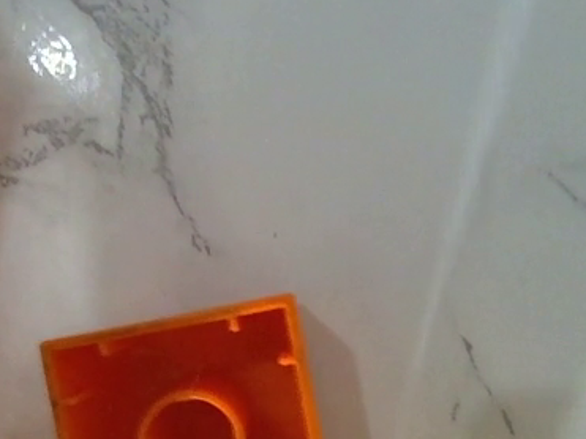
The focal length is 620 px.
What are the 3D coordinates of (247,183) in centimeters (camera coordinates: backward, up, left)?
(-9.8, 0.5, 0.7)

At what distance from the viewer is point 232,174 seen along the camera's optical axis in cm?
9.8

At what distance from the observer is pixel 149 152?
0.323 feet

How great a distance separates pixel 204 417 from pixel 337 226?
0.116 ft

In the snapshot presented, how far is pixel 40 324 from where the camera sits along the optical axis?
0.095m

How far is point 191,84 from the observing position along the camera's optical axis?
0.100 meters

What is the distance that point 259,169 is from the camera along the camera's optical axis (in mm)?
98

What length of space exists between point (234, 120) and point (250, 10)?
18 millimetres

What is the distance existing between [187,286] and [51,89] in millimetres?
39

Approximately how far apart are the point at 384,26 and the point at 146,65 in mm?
38

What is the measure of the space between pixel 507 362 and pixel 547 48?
0.049 m

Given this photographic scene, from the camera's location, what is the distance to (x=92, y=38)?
0.100m

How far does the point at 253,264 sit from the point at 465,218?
0.033 m

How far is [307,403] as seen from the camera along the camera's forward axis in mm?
76

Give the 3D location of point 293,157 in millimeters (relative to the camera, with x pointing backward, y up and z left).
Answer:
(-98, 10, 0)

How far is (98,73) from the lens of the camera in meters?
0.100

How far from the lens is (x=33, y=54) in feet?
0.327

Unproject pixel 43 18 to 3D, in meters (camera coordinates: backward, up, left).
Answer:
(-0.100, 0.033, 0.041)
